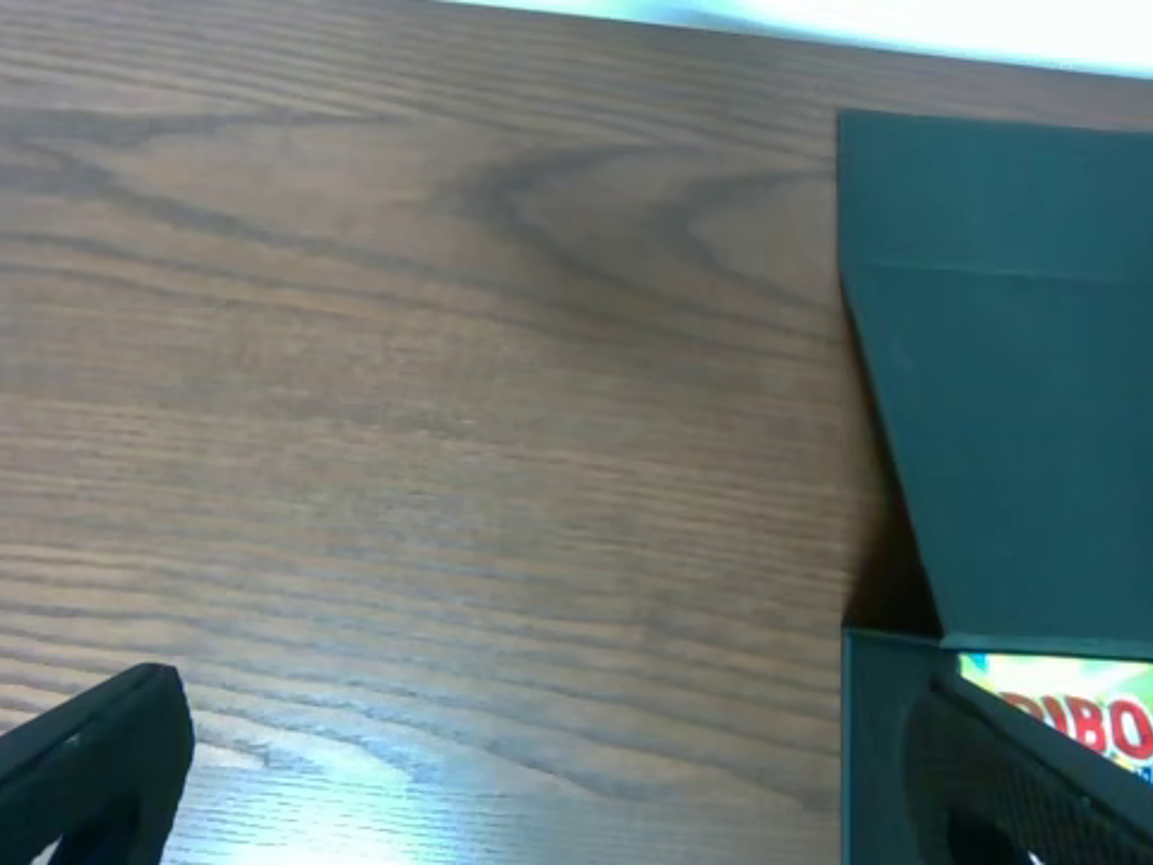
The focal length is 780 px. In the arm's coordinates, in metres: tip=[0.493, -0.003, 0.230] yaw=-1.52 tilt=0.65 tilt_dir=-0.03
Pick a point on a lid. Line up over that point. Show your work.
Lid: pixel (1086, 368)
Going straight down, the gripper lands at: (505, 622)
Offset right in the picture ≈ 0.247 m
Offset up in the picture ≈ 0.107 m
Picture right, in the arm's axes = (cos(yaw), sin(yaw)) = (cos(-1.52), sin(-1.52)) = (0.051, -0.999)
Picture up, in the arm's axes = (-sin(yaw), cos(yaw)) = (0.999, 0.051)
Move = offset right * picture right + offset up * picture up = 0.247 * (0.051, -0.999) + 0.107 * (0.999, 0.051) = (0.119, -0.241) m
Target = tip + move = (0.493, -0.003) + (0.119, -0.241) = (0.612, -0.244) m
Length of the move = sqrt(0.119^2 + (-0.241)^2) = 0.269 m
Lined up before moving (within 0.02 m)? 0.269 >= 0.02, so no
